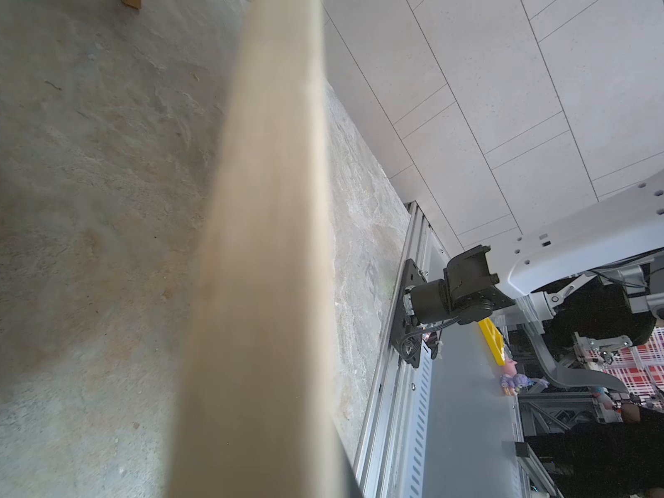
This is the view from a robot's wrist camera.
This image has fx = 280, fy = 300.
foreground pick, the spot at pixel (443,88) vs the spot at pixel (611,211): The spot at pixel (611,211).
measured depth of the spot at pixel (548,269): 0.371 m.
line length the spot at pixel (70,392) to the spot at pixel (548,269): 0.475 m.
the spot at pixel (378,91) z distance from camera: 0.616 m.
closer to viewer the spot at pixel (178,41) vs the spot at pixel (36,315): The spot at pixel (36,315).
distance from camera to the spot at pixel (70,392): 0.143 m.
